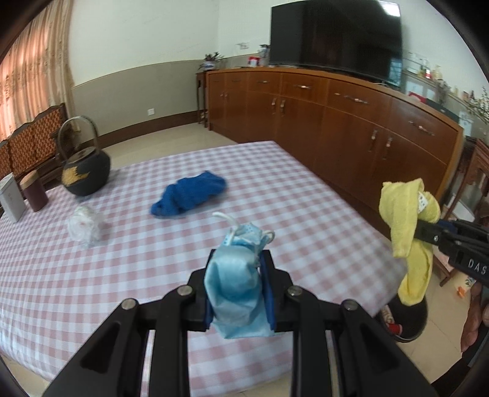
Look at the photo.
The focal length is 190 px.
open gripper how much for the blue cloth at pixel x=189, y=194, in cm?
I'd put it at 5.3 cm.
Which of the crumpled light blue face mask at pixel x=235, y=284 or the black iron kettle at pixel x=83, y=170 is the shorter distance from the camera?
Looks like the crumpled light blue face mask.
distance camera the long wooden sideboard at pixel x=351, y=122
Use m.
Its depth is about 0.796 m.
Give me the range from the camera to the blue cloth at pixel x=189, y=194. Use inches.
11.2 in from the camera.
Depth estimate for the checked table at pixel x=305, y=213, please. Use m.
It's 0.301 m away.
